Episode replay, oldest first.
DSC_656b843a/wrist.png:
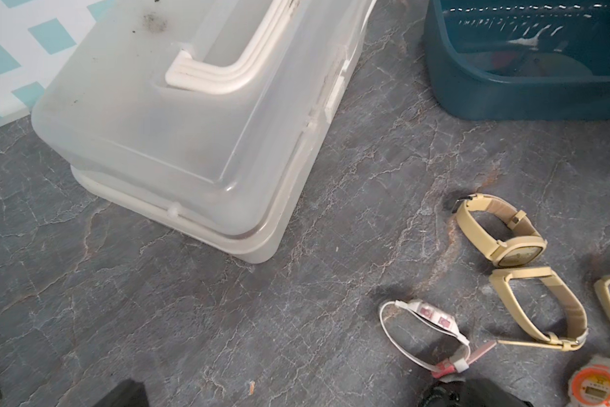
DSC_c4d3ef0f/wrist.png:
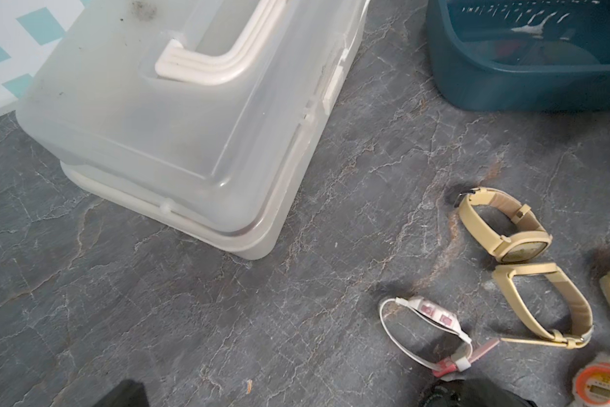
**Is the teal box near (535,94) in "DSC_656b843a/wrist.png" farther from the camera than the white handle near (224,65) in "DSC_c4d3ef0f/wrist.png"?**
Yes

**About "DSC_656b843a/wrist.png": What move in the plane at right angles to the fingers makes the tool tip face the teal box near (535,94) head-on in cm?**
Right: 19.1 cm / up: 5.0 cm

